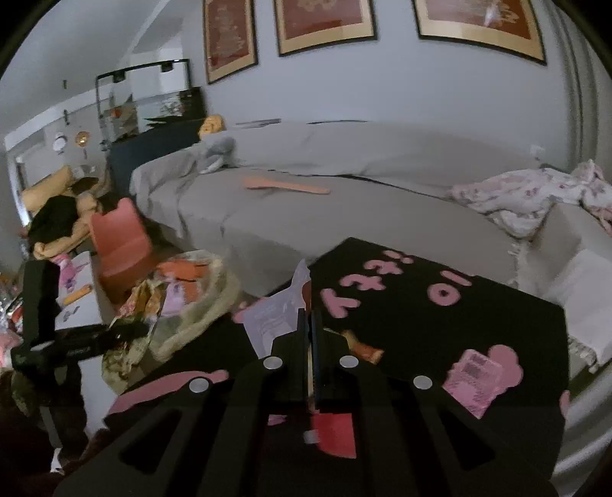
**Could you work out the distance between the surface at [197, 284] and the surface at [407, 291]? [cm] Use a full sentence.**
The distance of the surface at [197, 284] from the surface at [407, 291] is about 38.3 centimeters.

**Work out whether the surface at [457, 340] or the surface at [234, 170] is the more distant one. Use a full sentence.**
Between the surface at [457, 340] and the surface at [234, 170], the greater distance from the camera belongs to the surface at [234, 170].

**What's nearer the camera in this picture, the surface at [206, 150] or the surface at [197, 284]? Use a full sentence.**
Comparing how far the surface at [206, 150] and the surface at [197, 284] are from the camera, the nearer is the surface at [197, 284].

